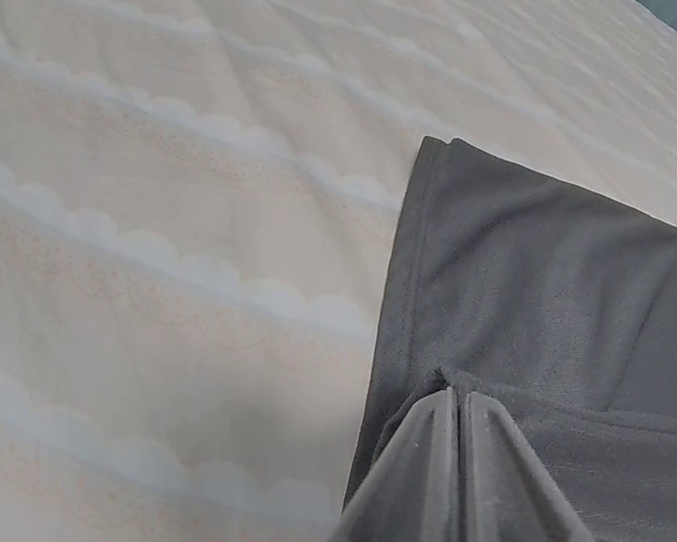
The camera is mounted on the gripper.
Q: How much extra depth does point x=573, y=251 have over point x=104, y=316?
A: It's 2.8 inches deeper.
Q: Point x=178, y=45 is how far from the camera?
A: 9.0 inches or so.
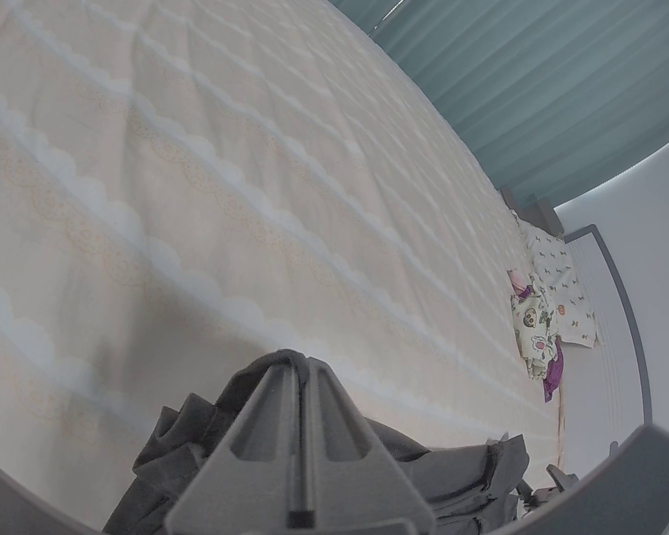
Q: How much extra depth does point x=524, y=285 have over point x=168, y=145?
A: It's 21.0 inches deeper.
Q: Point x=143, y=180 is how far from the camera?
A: 4.6 inches or so.
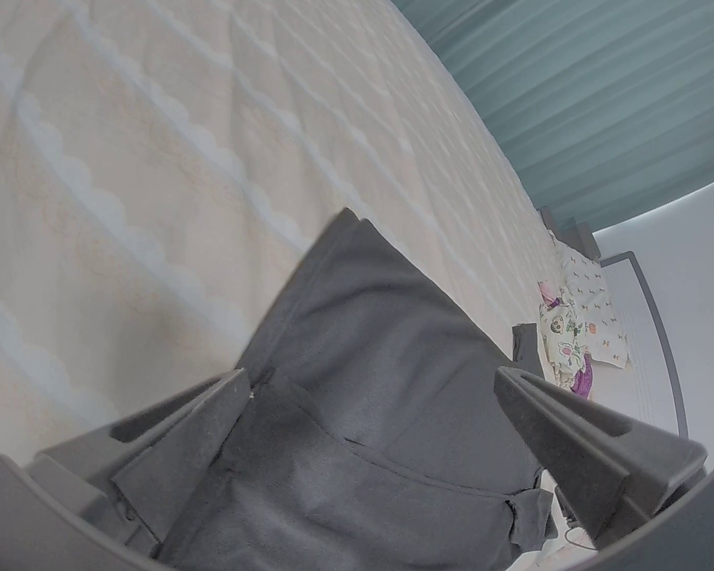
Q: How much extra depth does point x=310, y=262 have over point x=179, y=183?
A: It's 2.1 inches deeper.
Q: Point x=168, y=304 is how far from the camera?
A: 4.9 inches or so.
